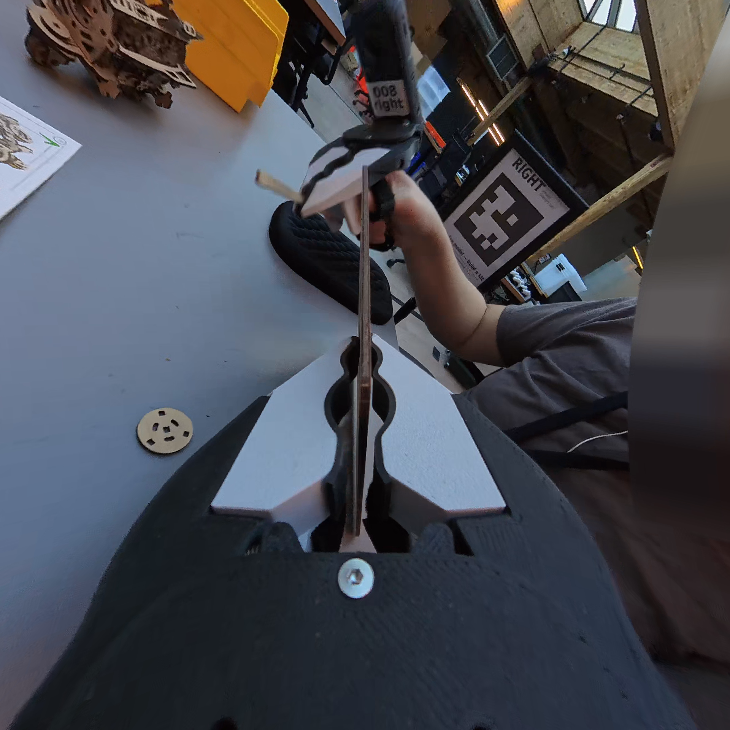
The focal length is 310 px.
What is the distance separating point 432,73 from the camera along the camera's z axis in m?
4.91

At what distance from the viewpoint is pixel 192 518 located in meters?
0.06

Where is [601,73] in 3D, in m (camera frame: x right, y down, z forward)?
(3.834, -4.715, 4.962)

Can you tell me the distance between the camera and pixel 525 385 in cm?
37.3

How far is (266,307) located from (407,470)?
0.766ft

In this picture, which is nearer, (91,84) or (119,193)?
(119,193)

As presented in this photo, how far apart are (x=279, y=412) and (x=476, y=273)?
811mm

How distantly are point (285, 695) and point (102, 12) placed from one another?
0.38m

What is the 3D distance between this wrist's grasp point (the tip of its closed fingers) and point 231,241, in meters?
0.20

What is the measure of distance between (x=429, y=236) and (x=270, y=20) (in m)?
0.47

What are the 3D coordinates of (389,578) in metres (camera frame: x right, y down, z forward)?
(0.004, 0.035, 0.050)

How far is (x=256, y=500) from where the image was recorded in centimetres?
6.6

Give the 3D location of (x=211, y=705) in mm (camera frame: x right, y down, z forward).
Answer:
(-19, 43, 39)

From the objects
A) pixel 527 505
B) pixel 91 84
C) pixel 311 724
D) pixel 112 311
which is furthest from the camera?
pixel 91 84

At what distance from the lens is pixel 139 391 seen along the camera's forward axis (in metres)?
0.17

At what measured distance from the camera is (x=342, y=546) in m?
0.21

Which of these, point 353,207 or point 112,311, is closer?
point 112,311

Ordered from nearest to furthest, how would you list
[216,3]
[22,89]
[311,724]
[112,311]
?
[311,724], [112,311], [22,89], [216,3]

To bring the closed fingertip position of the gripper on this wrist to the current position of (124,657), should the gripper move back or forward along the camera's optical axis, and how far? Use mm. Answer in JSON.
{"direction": "back", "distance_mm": 110}

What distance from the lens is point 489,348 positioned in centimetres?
48.4

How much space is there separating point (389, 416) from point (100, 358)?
0.17m

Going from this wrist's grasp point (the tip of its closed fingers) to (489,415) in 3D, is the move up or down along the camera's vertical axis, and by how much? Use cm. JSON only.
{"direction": "down", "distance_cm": 7.8}

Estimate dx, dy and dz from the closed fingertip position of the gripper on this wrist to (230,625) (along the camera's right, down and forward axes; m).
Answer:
(-0.019, 0.053, -0.108)

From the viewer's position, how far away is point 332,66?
8.047ft

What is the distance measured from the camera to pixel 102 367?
0.16 metres

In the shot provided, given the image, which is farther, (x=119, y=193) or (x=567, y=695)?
(x=119, y=193)

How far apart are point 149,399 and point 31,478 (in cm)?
5.5
